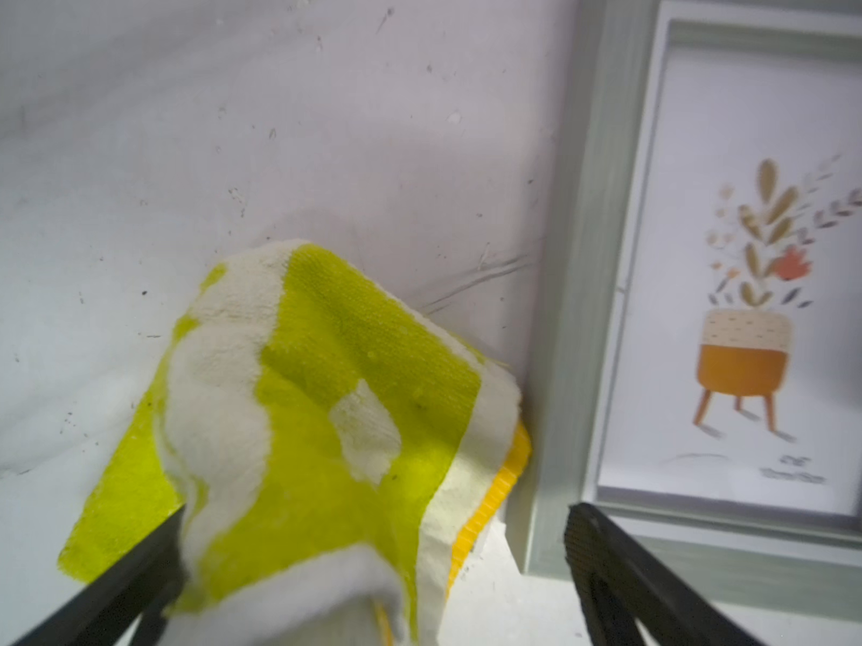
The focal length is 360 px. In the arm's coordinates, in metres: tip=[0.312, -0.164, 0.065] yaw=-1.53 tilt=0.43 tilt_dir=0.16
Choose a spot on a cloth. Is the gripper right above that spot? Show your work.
Cloth: pixel (290, 337)
Spot straight below the gripper: (400, 482)
Offset right in the picture ≈ -0.031 m
Offset up in the picture ≈ 0.045 m
Picture right, in the arm's axes = (cos(yaw), sin(yaw)) = (cos(-1.53), sin(-1.53)) = (0.041, -0.999)
Picture up, in the arm's axes = (-sin(yaw), cos(yaw)) = (0.999, 0.041)
Move = offset right × picture right + offset up × picture up = -0.031 × (0.041, -0.999) + 0.045 × (0.999, 0.041) = (0.044, 0.033) m
Target = tip + move = (0.312, -0.164) + (0.044, 0.033) = (0.356, -0.131) m
Distance to move = √(0.044² + 0.033²) = 0.055 m
Lined up (within 0.02 m)? 0.055 ≥ 0.02, so no
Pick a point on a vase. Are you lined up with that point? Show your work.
Vase: pixel (746, 337)
Spot straight below the gripper: (400, 482)
Offset right in the picture ≈ 0.121 m
Offset up in the picture ≈ 0.042 m
Picture right, in the arm's axes = (cos(yaw), sin(yaw)) = (cos(-1.53), sin(-1.53)) = (0.041, -0.999)
Picture up, in the arm's axes = (-sin(yaw), cos(yaw)) = (0.999, 0.041)
Move = offset right × picture right + offset up × picture up = 0.121 × (0.041, -0.999) + 0.042 × (0.999, 0.041) = (0.047, -0.119) m
Target = tip + move = (0.312, -0.164) + (0.047, -0.119) = (0.359, -0.283) m
Distance to move = √(0.047² + (-0.119)²) = 0.128 m
Lined up (within 0.02 m)? 0.128 ≥ 0.02, so no
